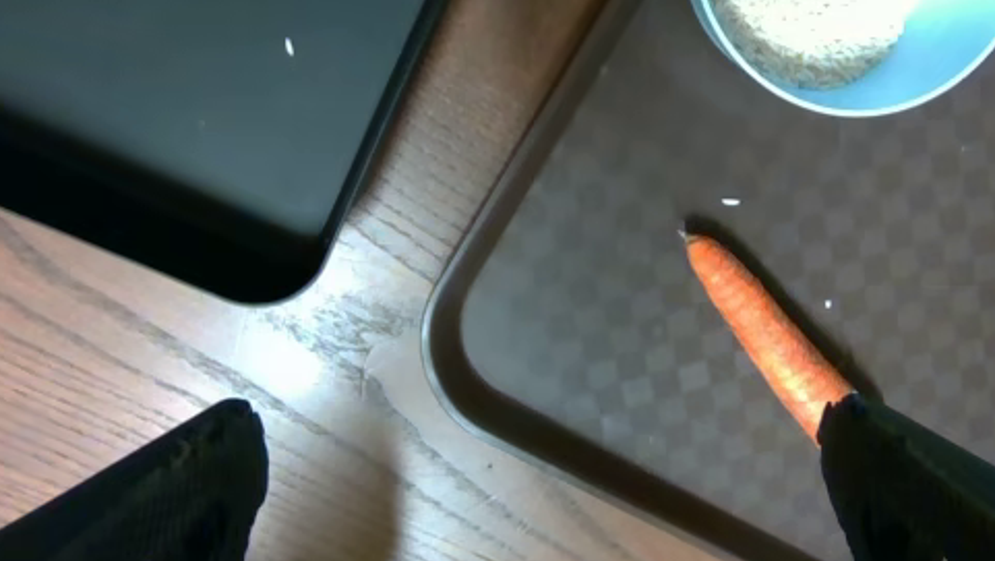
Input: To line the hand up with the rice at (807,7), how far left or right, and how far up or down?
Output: 0.100m to the right; 0.026m up
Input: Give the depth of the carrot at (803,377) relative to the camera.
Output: roughly 0.267m
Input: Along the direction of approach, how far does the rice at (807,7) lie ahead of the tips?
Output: roughly 0.184m
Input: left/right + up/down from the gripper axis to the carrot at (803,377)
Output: 0.105m to the right; 0.110m down
